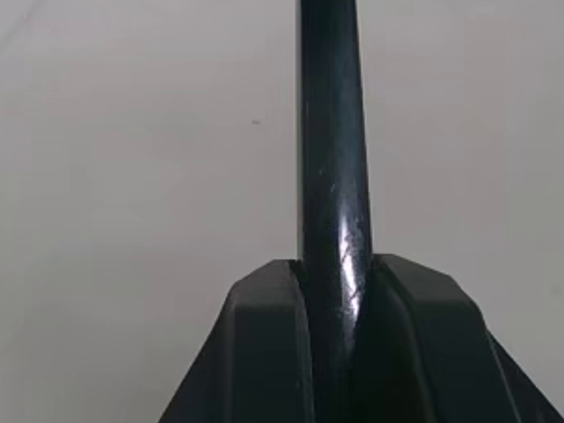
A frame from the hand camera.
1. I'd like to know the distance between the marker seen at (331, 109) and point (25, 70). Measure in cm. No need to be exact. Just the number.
20
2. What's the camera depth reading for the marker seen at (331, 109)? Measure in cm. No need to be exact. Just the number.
10
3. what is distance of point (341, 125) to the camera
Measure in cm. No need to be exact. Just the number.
10
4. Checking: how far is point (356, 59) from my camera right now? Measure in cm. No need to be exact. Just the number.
11
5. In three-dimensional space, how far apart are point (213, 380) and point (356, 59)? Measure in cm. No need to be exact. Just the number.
6
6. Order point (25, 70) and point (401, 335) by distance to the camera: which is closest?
point (401, 335)
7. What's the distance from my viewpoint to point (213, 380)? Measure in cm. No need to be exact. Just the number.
7
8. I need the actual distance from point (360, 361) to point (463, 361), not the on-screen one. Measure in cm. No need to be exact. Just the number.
2
